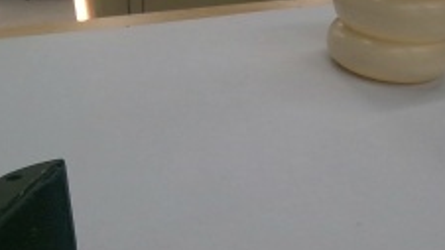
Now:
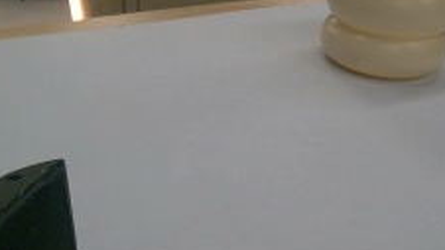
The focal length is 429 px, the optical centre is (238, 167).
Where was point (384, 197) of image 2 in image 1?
[389, 201]
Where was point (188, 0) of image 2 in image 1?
[192, 2]
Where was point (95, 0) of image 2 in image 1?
[100, 1]
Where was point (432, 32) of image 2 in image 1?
[438, 37]
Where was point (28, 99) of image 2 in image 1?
[35, 98]
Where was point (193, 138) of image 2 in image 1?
[199, 139]
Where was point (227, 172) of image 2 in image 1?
[233, 173]
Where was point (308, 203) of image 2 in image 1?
[313, 205]
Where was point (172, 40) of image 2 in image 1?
[178, 41]
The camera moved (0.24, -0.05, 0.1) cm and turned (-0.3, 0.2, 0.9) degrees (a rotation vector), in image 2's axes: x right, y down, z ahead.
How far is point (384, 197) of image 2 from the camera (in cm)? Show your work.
Match in image 1: (389, 201)
Lens distortion: small
Without the rotation = (389, 201) rotated by (0.3, -0.2, -0.9) degrees = (388, 196)
Disparity in x = 388 − 384 = 4 px, too small to triangulate
Estimated depth ≈ 22.8 cm
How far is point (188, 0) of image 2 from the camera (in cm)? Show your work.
Match in image 1: (192, 2)
Lens distortion: small
Without the rotation = (192, 2) rotated by (0.3, -0.2, -0.9) degrees = (188, 0)
Disparity in x = 188 − 188 = 0 px, too small to triangulate
Estimated depth ≈ 157.5 cm
